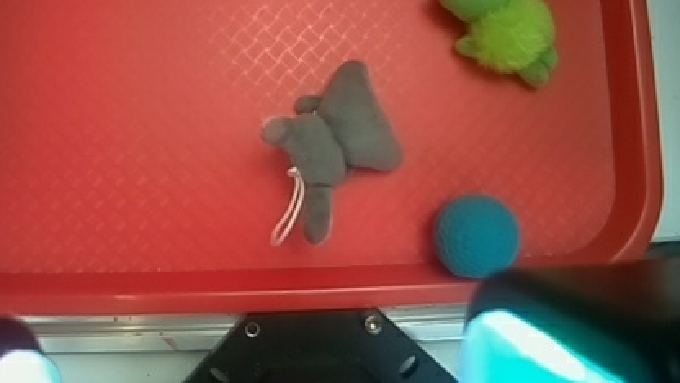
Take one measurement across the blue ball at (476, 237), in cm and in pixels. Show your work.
Physical size ≈ 4.2 cm
Opposite edges: (435, 237), (520, 237)
Size in the image = 520 − 435 = 85 px
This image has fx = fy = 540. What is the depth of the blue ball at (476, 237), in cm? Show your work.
Distance = focal length × physical size / size in the image = 540 × 4.2 / 85 = 26.7 cm
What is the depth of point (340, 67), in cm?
27.6
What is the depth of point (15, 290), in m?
0.268
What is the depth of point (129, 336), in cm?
28.5
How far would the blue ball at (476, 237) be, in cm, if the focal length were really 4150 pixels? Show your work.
Distance = focal length × physical size / size in the image = 4150 × 4.2 / 85 = 205.1 cm
